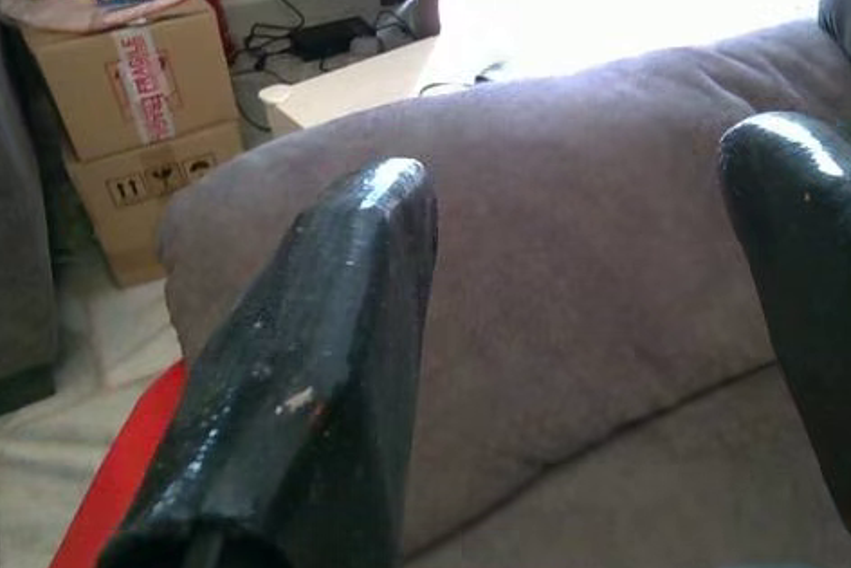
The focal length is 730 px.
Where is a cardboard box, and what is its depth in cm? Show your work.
Location: (145, 85)
Edges: (120, 30), (149, 143)
Size in the image = sqrt((149 - 120)^2 + (143 - 30)^2) = 117 px
True size ≈ 16.7 cm
Depth = focal length * true size / size in the image = 730 * 16.7 / 117 = 104.2 cm
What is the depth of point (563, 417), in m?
0.429
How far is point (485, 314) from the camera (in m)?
0.416
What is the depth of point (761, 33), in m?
0.663
